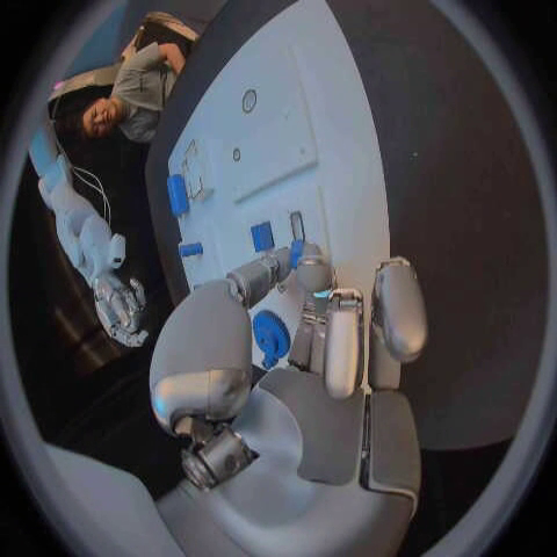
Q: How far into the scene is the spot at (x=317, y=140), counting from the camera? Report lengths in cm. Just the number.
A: 11.0
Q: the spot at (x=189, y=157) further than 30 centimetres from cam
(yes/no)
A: no
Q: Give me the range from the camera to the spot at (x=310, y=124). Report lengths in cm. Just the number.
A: 10.7
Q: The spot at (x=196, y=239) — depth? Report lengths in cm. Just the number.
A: 24.2
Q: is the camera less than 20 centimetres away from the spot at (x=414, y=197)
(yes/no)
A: yes
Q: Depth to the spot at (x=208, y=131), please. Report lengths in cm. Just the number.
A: 16.9
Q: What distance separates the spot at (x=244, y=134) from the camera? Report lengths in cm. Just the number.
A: 14.0
